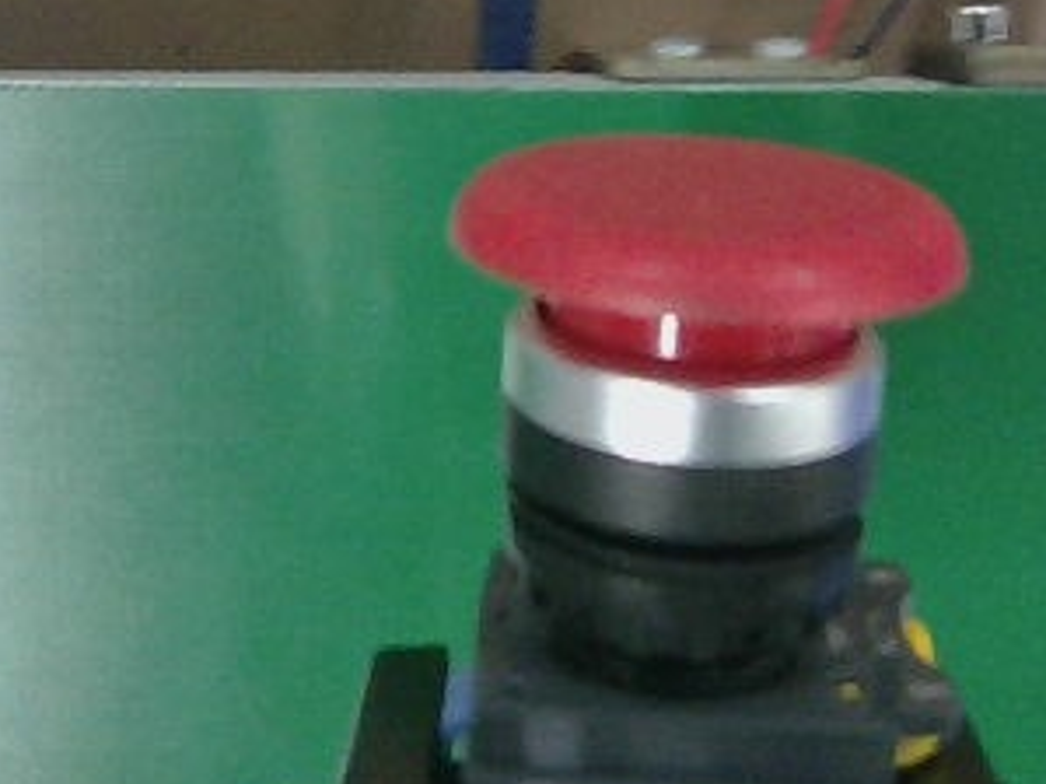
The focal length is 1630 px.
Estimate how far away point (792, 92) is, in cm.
21.3
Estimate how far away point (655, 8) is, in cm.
28.4
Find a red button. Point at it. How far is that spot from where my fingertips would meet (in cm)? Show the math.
Where the fingertips would meet: pixel (644, 743), depth ≈ 16.0 cm
Red button: pixel (701, 236), depth ≈ 13.2 cm
Ahead = object depth - fingertip depth = 13.2 - 16.0 = -2.8 cm
Right of the fingertips ≈ 0.3 cm
Down from the fingertips ≈ -5.1 cm
Distance = sqrt(ahead^2 + right^2 + down^2) = sqrt((-2.8)^2 + 0.3^2 + (-5.1)^2) = 5.8 cm
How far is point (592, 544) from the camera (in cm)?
13.4
